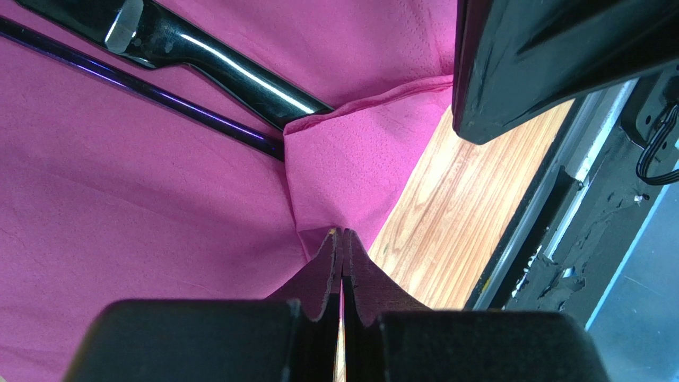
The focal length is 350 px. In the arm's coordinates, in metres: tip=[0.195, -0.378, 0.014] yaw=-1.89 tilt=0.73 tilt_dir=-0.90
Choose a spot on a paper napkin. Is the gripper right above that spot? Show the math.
Paper napkin: at (119, 198)
Spot straight below the gripper: (338, 234)
Error right in the picture ≈ -0.079 m
Error up in the picture ≈ 0.028 m
Picture right, in the arm's axes = (cos(yaw), sin(yaw)) = (cos(-1.89), sin(-1.89)) = (-0.314, -0.949)
Picture up, in the arm's axes = (-sin(yaw), cos(yaw)) = (0.949, -0.314)
Move = error right × picture right + error up × picture up = -0.079 × (-0.314, -0.949) + 0.028 × (0.949, -0.314) = (0.051, 0.066) m
New position = tip + move = (0.195, -0.378) + (0.051, 0.066) = (0.246, -0.312) m
Distance to move = √(0.051² + 0.066²) = 0.083 m
Lined up (within 0.02 m)? 0.083 ≥ 0.02, so no
